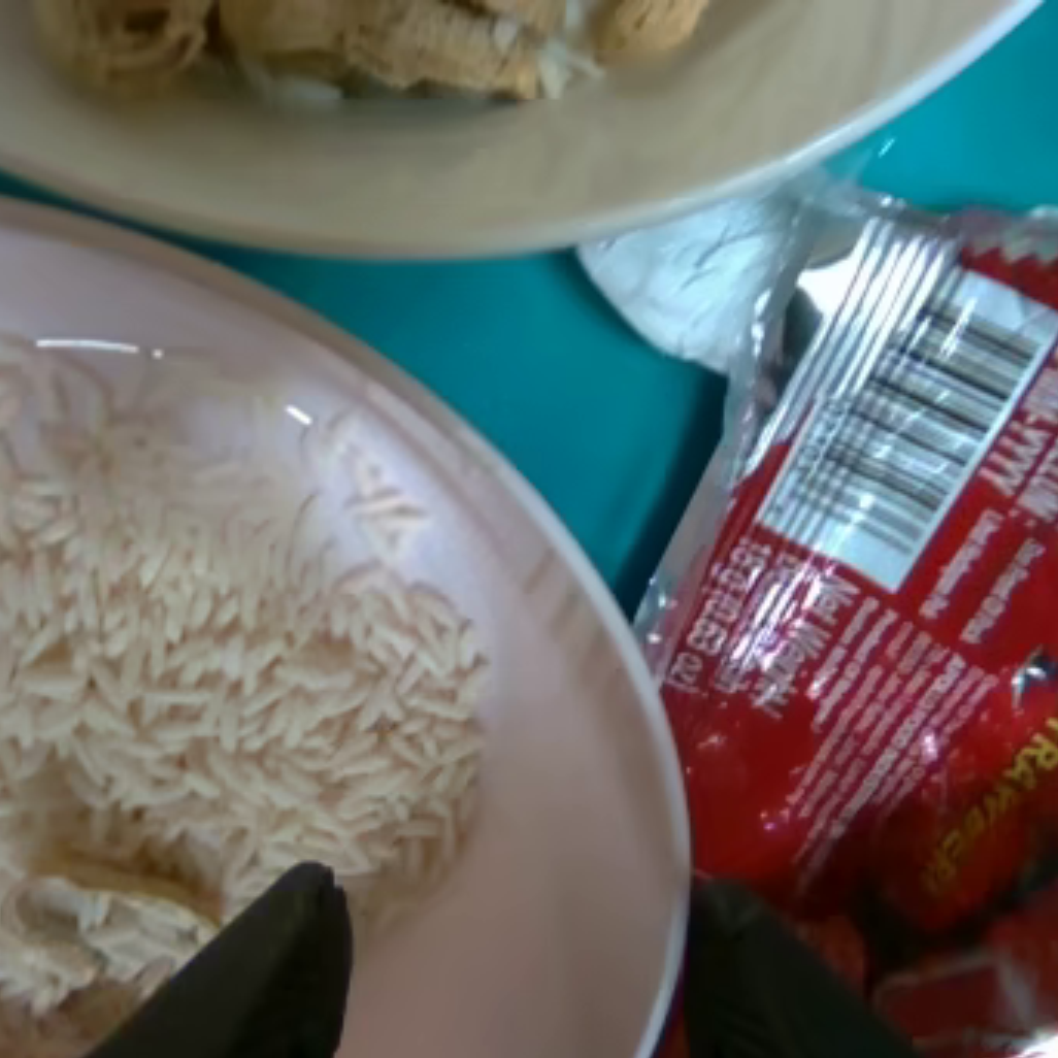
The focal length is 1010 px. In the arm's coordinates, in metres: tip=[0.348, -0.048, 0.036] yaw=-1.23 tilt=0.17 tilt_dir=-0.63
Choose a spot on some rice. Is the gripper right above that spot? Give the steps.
Rice: at (38, 635)
Where the gripper would land: (479, 759)
Offset right in the picture ≈ -0.047 m
Offset up in the picture ≈ 0.019 m
Picture right, in the arm's axes = (cos(yaw), sin(yaw)) = (cos(-1.23), sin(-1.23)) = (0.334, -0.942)
Picture up, in the arm's axes = (-sin(yaw), cos(yaw)) = (0.942, 0.334)
Move = offset right · picture right + offset up · picture up = -0.047 · (0.334, -0.942) + 0.019 · (0.942, 0.334) = (0.002, 0.051) m
Target = tip + move = (0.348, -0.048) + (0.002, 0.051) = (0.350, 0.003) m
Distance to move = √(0.002² + 0.051²) = 0.051 m
Lined up (within 0.02 m)? 0.051 ≥ 0.02, so no
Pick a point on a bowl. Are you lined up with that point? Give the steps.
Bowl: at (363, 180)
Where the gripper would land: (479, 759)
Offset right in the picture ≈ -0.011 m
Offset up in the picture ≈ 0.065 m
Picture right, in the arm's axes = (cos(yaw), sin(yaw)) = (cos(-1.23), sin(-1.23)) = (0.334, -0.942)
Picture up, in the arm's axes = (-sin(yaw), cos(yaw)) = (0.942, 0.334)
Move = offset right · picture right + offset up · picture up = -0.011 · (0.334, -0.942) + 0.065 · (0.942, 0.334) = (0.058, 0.032) m
Target = tip + move = (0.348, -0.048) + (0.058, 0.032) = (0.406, -0.016) m
Distance to move = √(0.058² + 0.032²) = 0.066 m
Lined up (within 0.02 m)? 0.066 ≥ 0.02, so no
